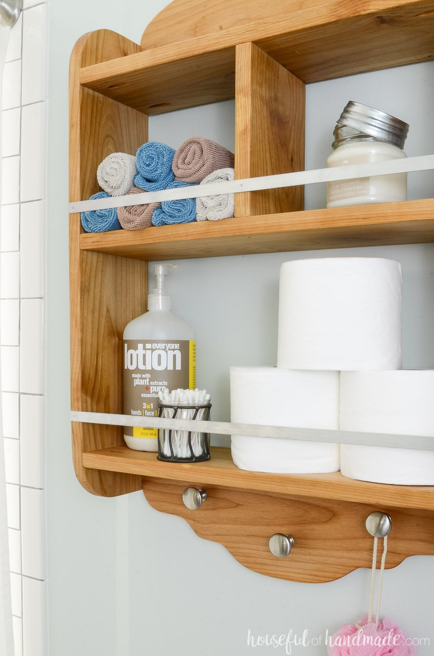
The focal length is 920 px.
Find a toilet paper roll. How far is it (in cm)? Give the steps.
Location: (340, 314)
Edge pixels: (278, 319), (400, 308)
Size in the image = √((400 − 278)² + (319 − 308)²) = 122 px
Real size ≈ 12.0 cm
Distance = focal length × real size / size in the image = 920 × 12.0 / 122 = 90.5 cm
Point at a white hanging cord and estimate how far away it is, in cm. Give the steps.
Location: (373, 579)
Edge pixels: (375, 628), (386, 535)
Size in the image = √((386 − 375)² + (628 − 535)²) = 94 px
Real size ≈ 9.8 cm
Distance = focal length × real size / size in the image = 920 × 9.8 / 94 = 95.9 cm
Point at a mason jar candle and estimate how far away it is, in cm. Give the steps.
Location: (366, 147)
Edge pixels: (364, 204), (370, 107)
Size in the image = √((370 − 364)² + (204 − 107)²) = 97 px
Real size ≈ 9.6 cm
Distance = focal length × real size / size in the image = 920 × 9.6 / 97 = 91.1 cm
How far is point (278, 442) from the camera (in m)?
0.93
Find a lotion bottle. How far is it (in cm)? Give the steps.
Location: (155, 361)
Edge pixels: (140, 450), (171, 265)
Size in the image = √((171 − 140)² + (450 − 265)²) = 188 px
Real size ≈ 21.5 cm
Distance = focal length × real size / size in the image = 920 × 21.5 / 188 = 105.2 cm
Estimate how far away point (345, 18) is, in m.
0.90
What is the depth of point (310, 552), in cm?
102.5
